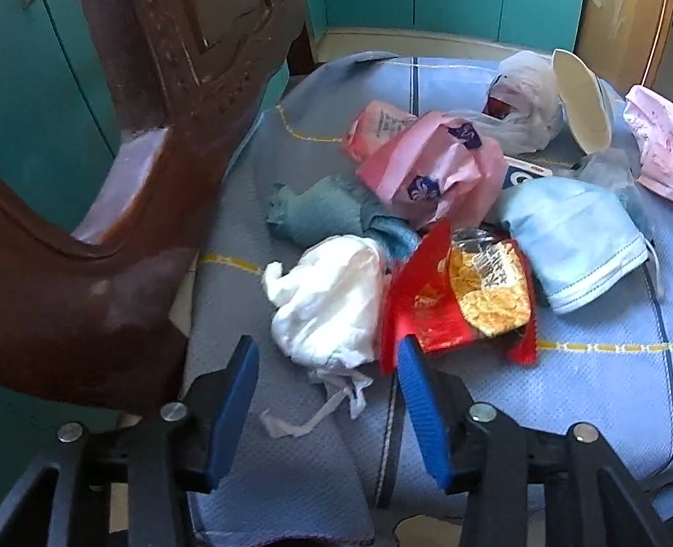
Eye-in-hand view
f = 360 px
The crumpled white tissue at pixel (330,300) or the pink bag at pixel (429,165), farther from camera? The pink bag.
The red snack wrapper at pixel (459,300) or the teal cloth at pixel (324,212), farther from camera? The teal cloth.
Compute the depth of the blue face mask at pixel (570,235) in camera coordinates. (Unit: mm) 144 mm.
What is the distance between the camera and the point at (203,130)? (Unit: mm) 140 mm.
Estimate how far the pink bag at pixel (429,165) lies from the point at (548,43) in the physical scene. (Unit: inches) 73.8 in.
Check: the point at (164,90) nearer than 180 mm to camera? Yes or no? Yes.
